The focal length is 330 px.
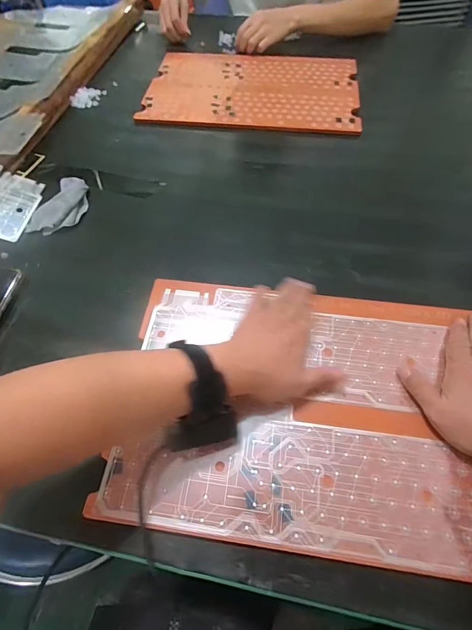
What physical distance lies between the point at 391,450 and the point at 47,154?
28.31 inches

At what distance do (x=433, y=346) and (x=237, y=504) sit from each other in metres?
0.284

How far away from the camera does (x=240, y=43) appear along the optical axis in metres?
0.746

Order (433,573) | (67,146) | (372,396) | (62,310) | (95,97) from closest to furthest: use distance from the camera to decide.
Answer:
(433,573) < (372,396) < (62,310) < (67,146) < (95,97)

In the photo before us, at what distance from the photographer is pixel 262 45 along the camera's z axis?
75.0cm

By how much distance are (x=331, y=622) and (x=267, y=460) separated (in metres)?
0.417

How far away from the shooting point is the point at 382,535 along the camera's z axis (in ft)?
1.002

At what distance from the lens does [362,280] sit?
1.540 ft

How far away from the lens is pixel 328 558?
0.300 metres

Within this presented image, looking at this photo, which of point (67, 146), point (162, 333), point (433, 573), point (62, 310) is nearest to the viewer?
point (433, 573)

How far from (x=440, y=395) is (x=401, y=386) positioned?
0.039 metres

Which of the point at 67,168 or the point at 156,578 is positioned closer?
the point at 156,578

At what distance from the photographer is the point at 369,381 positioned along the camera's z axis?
379 millimetres

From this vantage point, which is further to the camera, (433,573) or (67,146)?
(67,146)

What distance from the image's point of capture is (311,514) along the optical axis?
315mm

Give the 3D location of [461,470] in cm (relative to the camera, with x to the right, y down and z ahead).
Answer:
(22.4, 15.5, 33.3)

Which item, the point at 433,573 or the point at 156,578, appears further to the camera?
the point at 156,578

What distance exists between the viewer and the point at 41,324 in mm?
443

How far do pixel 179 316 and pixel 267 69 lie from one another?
635mm

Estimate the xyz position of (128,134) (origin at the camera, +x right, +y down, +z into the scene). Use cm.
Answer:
(-20.3, -33.9, 63.1)

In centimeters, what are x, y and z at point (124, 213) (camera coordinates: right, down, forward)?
(-17.8, -16.2, 53.4)

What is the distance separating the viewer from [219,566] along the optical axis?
30.5cm

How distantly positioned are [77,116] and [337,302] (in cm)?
65.0
